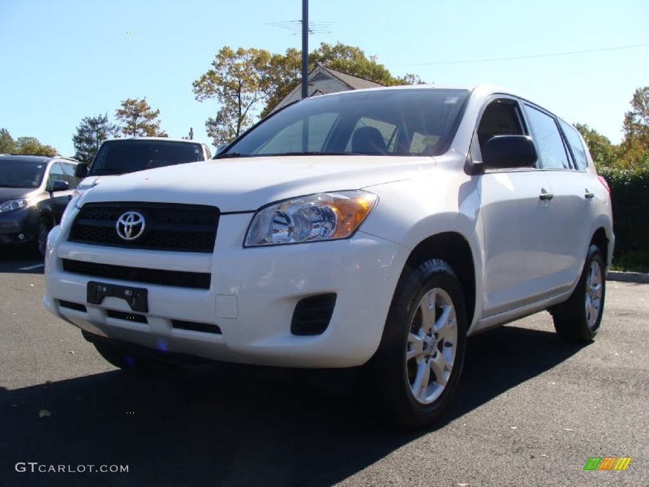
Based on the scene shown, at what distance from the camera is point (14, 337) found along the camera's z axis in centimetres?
534

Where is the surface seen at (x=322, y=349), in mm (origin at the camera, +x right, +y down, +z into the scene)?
(-7, 441, 2902)

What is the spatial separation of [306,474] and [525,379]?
2125mm

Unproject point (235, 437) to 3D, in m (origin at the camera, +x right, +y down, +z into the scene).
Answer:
(-0.42, 0.91, 3.27)

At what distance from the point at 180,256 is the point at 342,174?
0.84m

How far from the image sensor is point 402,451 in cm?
316

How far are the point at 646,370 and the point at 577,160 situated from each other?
5.85ft

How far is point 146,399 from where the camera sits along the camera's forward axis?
12.7ft

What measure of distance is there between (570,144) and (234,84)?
140 ft

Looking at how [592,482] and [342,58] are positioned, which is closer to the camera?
[592,482]

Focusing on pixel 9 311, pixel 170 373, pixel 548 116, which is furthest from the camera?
pixel 9 311

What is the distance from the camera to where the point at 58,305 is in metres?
3.56

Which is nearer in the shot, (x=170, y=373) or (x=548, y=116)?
(x=170, y=373)

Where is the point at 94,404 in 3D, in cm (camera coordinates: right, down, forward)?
(-124, 87, 377)

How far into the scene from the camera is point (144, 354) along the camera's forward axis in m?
3.39

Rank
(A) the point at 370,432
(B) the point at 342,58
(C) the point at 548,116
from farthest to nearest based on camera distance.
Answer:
(B) the point at 342,58 → (C) the point at 548,116 → (A) the point at 370,432

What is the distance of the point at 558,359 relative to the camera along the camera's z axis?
5.09 metres

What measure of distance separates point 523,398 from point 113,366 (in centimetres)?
261

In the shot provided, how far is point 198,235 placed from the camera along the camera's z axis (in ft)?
10.1

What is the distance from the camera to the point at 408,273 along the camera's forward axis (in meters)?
3.20

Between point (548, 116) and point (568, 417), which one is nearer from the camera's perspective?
point (568, 417)

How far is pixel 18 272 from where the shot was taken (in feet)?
31.8

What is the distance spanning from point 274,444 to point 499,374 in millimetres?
1986
